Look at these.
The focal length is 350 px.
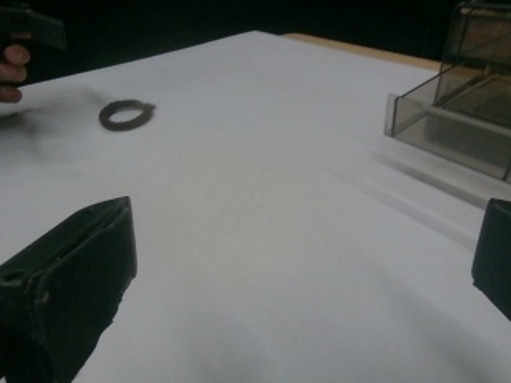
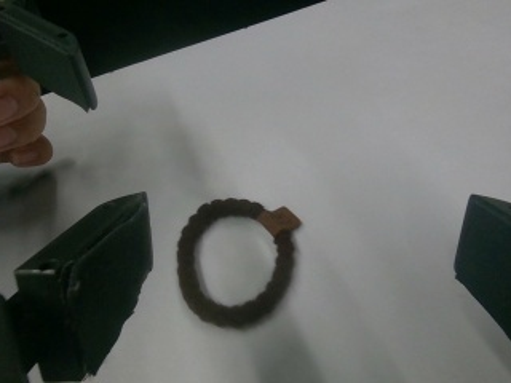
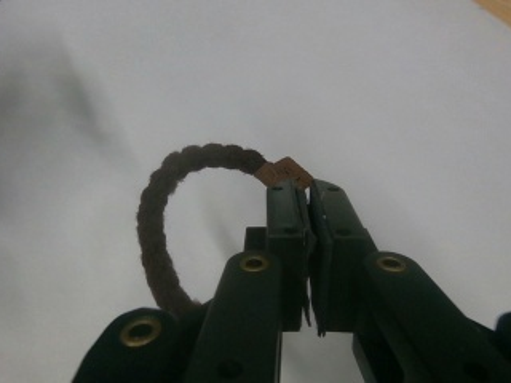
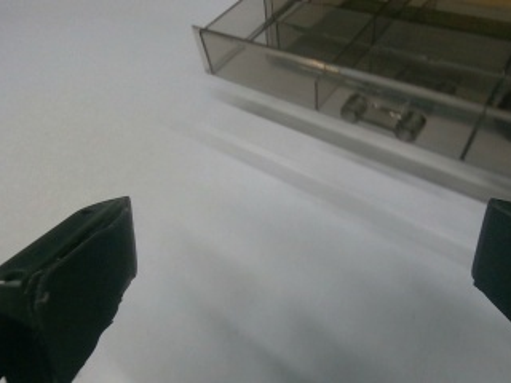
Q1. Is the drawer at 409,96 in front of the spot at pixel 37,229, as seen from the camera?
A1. yep

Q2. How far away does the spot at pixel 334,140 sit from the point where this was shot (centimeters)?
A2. 20.9 centimetres

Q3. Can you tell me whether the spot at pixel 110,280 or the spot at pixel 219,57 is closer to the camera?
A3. the spot at pixel 110,280

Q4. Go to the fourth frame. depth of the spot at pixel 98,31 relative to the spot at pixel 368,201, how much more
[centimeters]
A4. 17.2 centimetres

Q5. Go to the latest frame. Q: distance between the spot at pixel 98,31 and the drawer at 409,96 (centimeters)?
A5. 32.8 centimetres

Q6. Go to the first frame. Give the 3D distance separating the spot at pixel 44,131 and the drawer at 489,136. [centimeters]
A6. 39.6 centimetres

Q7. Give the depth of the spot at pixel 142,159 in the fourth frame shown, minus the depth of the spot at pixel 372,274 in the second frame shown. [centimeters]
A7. 7.1 centimetres

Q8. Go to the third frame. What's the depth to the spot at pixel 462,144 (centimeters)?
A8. 22.8 centimetres

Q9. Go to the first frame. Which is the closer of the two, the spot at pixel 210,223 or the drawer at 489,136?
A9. the drawer at 489,136

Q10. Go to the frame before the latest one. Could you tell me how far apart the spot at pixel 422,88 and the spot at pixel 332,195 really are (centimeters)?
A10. 20.4 centimetres

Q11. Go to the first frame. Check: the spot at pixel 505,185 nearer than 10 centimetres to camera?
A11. nope

